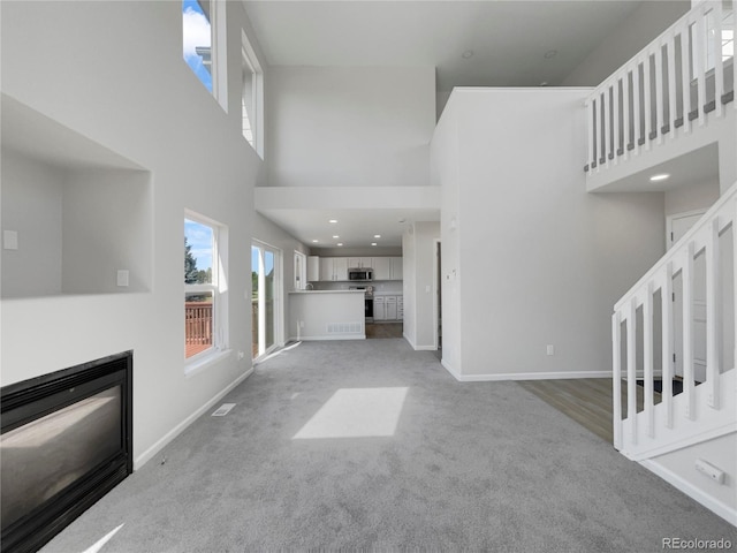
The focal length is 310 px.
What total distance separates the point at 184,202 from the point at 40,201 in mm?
825

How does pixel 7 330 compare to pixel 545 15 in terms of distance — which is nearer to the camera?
pixel 7 330

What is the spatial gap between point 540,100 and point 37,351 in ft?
15.7

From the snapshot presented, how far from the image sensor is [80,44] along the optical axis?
5.20 ft

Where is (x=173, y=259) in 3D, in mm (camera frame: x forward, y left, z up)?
(2412, 1514, 129)

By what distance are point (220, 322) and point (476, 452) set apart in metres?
2.76

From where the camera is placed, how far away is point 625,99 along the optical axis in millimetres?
3033

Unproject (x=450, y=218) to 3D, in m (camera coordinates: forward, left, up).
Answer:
(3.92, -1.04, 0.73)

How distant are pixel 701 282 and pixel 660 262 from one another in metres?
2.39

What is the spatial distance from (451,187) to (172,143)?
2945 millimetres

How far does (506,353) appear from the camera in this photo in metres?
3.63

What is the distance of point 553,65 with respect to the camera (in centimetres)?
538

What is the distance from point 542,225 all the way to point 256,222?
3.67 m

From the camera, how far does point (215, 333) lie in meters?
3.36

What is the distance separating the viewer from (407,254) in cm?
627

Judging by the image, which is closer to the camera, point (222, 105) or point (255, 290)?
point (222, 105)

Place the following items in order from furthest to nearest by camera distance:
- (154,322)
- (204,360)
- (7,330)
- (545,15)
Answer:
(545,15), (204,360), (154,322), (7,330)

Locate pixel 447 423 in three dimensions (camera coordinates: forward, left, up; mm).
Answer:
(2578, -654, -1217)

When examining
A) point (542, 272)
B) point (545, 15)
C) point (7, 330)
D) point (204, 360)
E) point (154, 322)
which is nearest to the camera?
point (7, 330)

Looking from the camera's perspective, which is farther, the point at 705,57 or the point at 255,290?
the point at 255,290

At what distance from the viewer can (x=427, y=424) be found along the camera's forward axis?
2564 millimetres

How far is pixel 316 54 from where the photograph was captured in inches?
194

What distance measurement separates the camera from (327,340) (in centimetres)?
632
